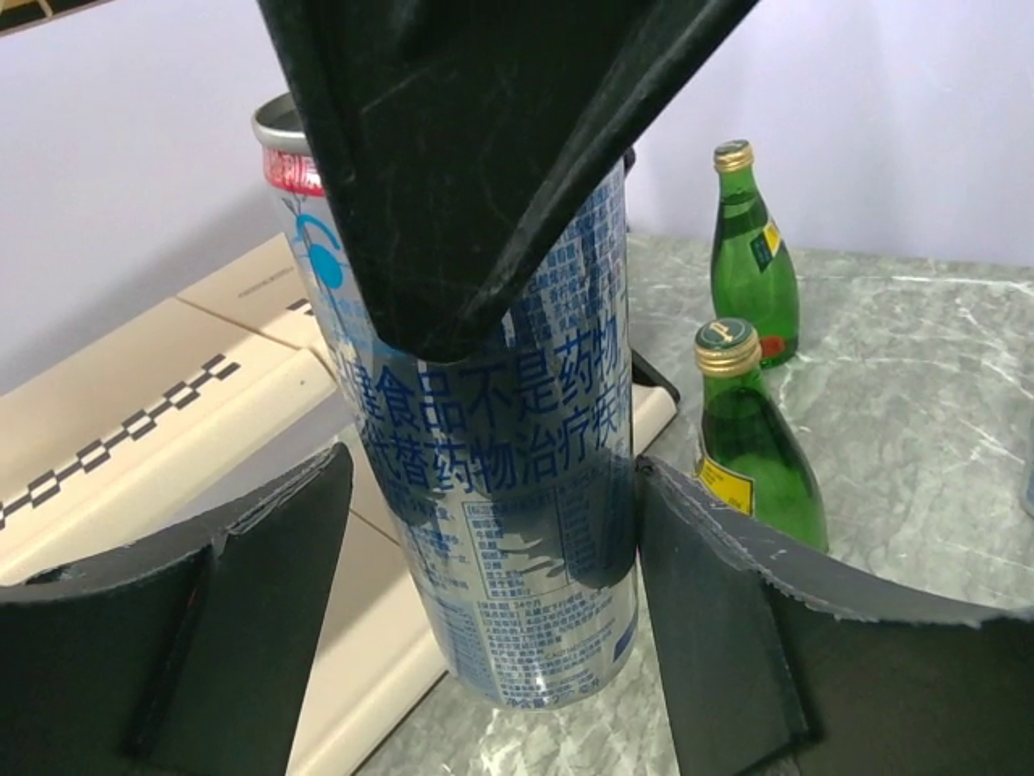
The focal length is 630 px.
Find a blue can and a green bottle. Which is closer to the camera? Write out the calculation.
Blue can: pixel (501, 448), depth ≈ 9.8 cm
Green bottle: pixel (752, 267), depth ≈ 49.2 cm
Compare the depths: 9.8 < 49.2
Closer to the camera: blue can
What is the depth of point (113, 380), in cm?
38.2
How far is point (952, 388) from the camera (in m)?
0.46
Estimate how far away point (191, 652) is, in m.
0.08
